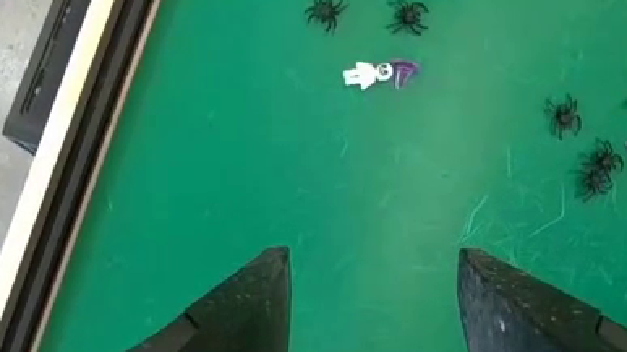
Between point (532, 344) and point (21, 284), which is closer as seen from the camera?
point (532, 344)

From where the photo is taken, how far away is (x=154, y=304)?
1.245 ft

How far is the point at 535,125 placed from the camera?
1.309 ft

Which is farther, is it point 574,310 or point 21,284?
point 21,284

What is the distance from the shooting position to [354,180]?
1.280 feet

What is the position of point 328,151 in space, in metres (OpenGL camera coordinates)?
(0.011, 0.018, -0.390)

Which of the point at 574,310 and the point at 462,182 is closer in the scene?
the point at 574,310

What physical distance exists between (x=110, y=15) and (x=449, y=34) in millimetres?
250

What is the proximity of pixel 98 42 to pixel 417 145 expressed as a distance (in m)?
0.243

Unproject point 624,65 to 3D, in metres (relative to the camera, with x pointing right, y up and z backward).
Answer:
(0.246, 0.087, -0.405)

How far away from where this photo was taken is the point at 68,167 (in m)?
0.374

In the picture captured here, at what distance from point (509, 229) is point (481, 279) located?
0.328m

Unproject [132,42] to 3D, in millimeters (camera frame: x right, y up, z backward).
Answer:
(-131, 96, -383)

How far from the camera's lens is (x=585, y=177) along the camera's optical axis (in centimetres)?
39.9

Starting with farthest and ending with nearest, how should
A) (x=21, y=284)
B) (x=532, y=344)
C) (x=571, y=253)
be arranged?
(x=571, y=253), (x=21, y=284), (x=532, y=344)

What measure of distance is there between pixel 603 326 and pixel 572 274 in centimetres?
36.7

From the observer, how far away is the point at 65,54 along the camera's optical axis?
0.706m

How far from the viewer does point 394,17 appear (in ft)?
1.303

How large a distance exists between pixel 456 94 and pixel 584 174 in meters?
0.118

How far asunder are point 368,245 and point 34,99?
56.2 centimetres

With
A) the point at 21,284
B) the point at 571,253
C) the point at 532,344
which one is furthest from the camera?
the point at 571,253

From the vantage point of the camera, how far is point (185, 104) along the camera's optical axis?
1.269ft

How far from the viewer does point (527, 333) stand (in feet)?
0.247
